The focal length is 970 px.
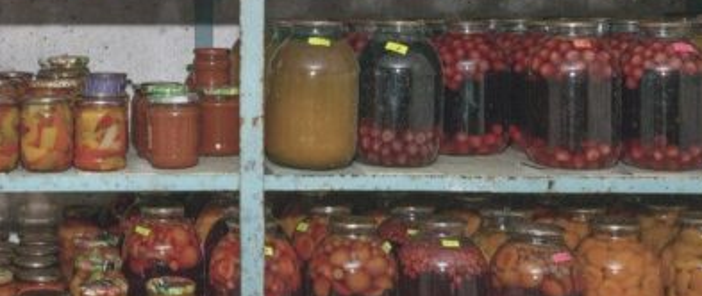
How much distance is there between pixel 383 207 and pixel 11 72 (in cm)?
95

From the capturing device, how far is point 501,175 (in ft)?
6.20

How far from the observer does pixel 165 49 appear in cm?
250

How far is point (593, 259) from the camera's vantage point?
201 centimetres

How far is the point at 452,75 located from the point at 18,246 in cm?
101

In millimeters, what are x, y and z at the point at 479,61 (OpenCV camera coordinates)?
(272, -186, 2105)

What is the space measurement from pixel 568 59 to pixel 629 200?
486mm

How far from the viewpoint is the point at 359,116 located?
6.43 feet

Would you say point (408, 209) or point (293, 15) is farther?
point (293, 15)

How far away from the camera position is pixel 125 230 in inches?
82.4

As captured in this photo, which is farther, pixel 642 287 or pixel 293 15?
pixel 293 15

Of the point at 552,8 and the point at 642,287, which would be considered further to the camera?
the point at 552,8

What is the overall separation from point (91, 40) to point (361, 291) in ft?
3.47

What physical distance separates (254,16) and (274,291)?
1.75 ft

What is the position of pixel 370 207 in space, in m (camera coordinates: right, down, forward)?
(0.04, 0.14, 2.29)

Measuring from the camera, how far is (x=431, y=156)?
196 cm

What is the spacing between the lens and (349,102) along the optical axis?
6.25 ft

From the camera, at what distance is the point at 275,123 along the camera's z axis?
1908mm

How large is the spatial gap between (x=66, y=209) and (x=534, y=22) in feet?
3.83

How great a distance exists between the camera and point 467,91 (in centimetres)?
211

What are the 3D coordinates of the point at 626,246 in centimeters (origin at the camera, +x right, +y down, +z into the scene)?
(54, 19, 201)
